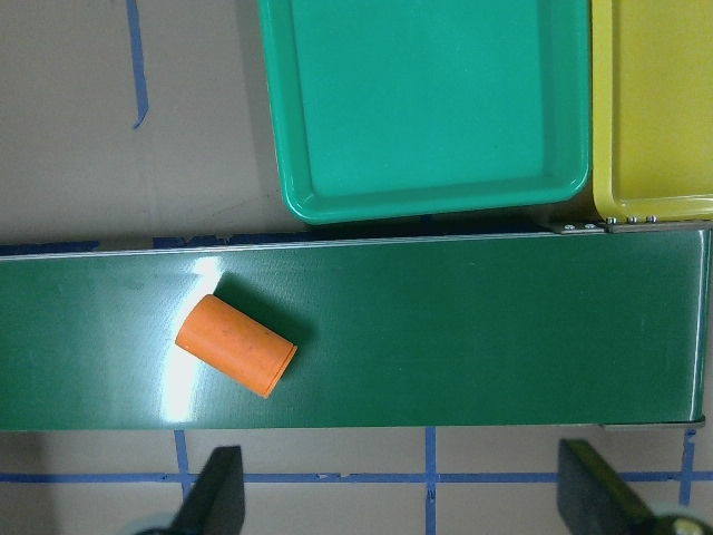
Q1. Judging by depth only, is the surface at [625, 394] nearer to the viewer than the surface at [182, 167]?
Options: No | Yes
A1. Yes

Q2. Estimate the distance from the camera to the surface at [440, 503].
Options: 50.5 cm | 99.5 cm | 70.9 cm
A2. 50.5 cm

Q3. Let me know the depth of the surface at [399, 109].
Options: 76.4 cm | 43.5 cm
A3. 43.5 cm

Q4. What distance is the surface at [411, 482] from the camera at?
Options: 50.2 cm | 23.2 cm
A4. 50.2 cm

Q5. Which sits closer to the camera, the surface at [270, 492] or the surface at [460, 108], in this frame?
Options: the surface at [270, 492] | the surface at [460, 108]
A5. the surface at [460, 108]

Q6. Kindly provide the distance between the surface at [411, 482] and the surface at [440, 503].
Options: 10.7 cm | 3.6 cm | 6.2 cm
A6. 3.6 cm

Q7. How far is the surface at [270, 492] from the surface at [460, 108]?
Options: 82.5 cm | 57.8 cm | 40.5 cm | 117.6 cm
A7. 40.5 cm

